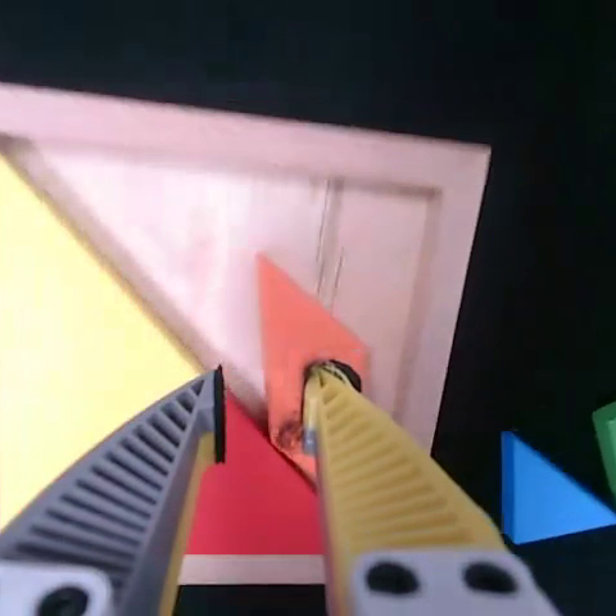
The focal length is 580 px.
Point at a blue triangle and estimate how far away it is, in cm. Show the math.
Location: (546, 494)
Edges: (512, 542), (564, 472)
Size in pixels = sqrt((564 - 512)**2 + (542 - 472)**2) = 87 px
Actual size ~ 2.5 cm
Distance from the camera = focal length * actual size / size in pixels = 580 * 2.5 / 87 = 16.7 cm
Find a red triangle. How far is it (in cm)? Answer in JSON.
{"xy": [257, 502], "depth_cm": 15.4}
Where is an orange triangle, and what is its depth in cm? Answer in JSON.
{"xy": [300, 321], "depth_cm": 14.4}
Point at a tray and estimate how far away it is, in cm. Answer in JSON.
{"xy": [205, 127], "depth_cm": 12.8}
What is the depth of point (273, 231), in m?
0.14
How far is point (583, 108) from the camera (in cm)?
13.9
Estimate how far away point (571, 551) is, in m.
0.17
